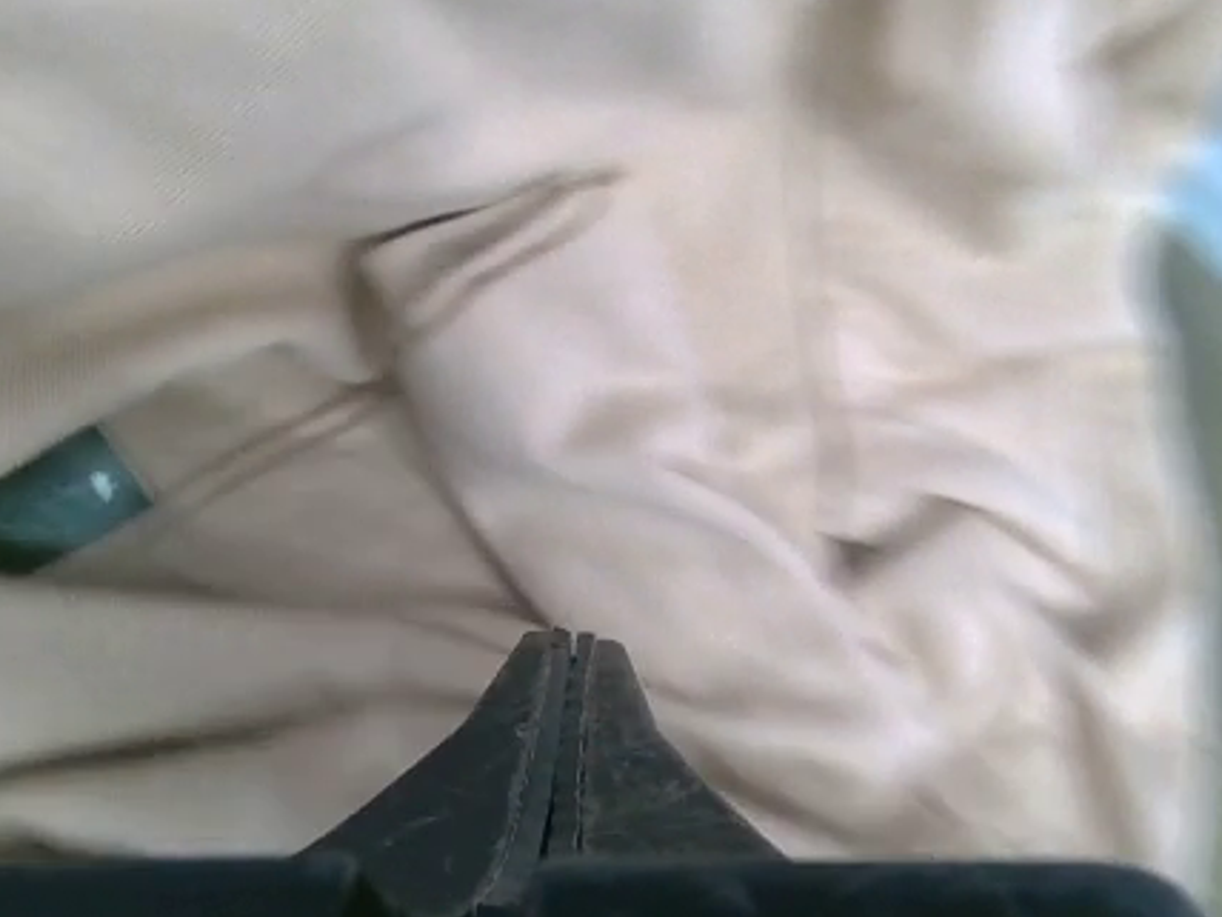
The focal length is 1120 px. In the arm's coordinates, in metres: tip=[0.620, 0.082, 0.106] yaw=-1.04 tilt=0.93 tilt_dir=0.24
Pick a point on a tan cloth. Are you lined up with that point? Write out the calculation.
Tan cloth: pixel (755, 367)
Going straight down, the gripper lands at: (482, 622)
Error right in the image ≈ 0.046 m
Error up in the image ≈ 0.045 m
Image right, in the arm's axes = (cos(yaw), sin(yaw)) = (cos(-1.04), sin(-1.04)) = (0.506, -0.862)
Image up, in the arm's axes = (-sin(yaw), cos(yaw)) = (0.862, 0.506)
Move = error right × image right + error up × image up = 0.046 × (0.506, -0.862) + 0.045 × (0.862, 0.506) = (0.062, -0.017) m
New position = tip + move = (0.620, 0.082) + (0.062, -0.017) = (0.682, 0.065) m
Distance to move = √(0.062² + (-0.017)²) = 0.064 m
Lined up (within 0.02 m)? 0.064 ≥ 0.02, so no
